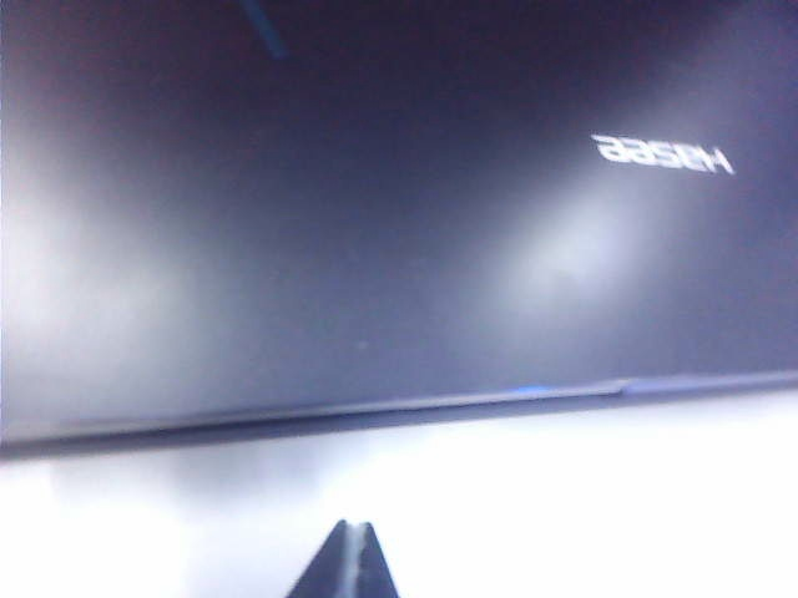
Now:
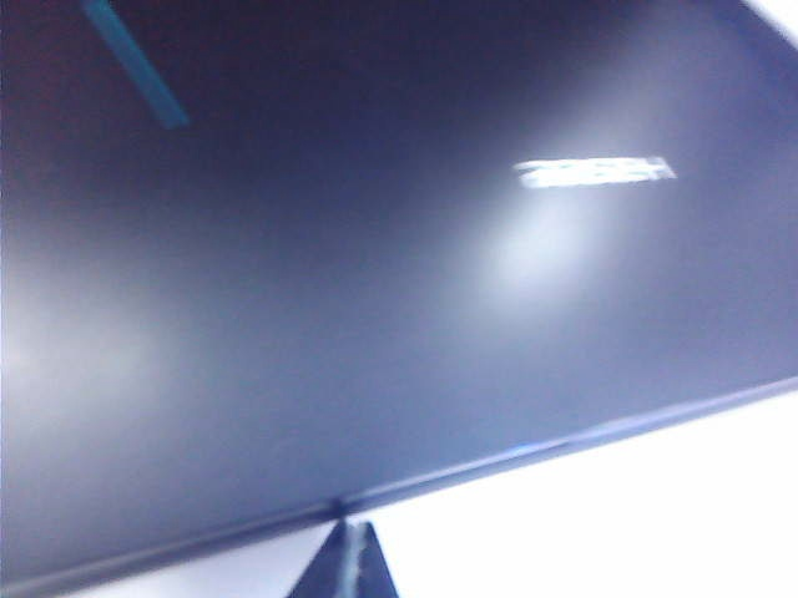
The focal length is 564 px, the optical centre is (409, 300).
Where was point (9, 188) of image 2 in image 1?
[117, 98]
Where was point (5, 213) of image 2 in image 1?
[112, 119]
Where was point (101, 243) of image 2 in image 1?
[196, 157]
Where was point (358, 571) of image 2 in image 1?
on the gripper
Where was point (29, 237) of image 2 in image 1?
[132, 143]
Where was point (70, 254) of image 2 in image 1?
[168, 163]
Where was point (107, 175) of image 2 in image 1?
[205, 98]
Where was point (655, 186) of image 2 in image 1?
[712, 180]
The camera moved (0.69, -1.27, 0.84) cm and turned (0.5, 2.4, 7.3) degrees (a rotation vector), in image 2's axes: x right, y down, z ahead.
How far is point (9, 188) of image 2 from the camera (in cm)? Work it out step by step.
In image 1: (117, 98)
Lens distortion: small
Corrected for the turn = (117, 98) rotated by (-0.5, -2.4, -7.3) degrees = (64, 140)
Disparity in x = 64 - 9 = 55 px
Pixels from centre = 64 - 409 = -345 px
Depth = (focal length * move right - pixels from centre * move ahead) / disparity = (564 * 0.69 - (-345) * 0.84) / 55 = (389.16 - (-289.8)) / 55 = 678.96 / 55 = 12.3 cm
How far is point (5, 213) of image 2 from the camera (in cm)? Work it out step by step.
In image 1: (112, 119)
Lens distortion: small
Corrected for the turn = (112, 119) rotated by (-0.5, -2.4, -7.3) degrees = (61, 162)
Disparity in x = 61 - 5 = 56 px
Pixels from centre = 61 - 409 = -348 px
Depth = (focal length * move right - pixels from centre * move ahead) / disparity = (564 * 0.69 - (-348) * 0.84) / 56 = (389.16 - (-292.32)) / 56 = 681.48 / 56 = 12.2 cm
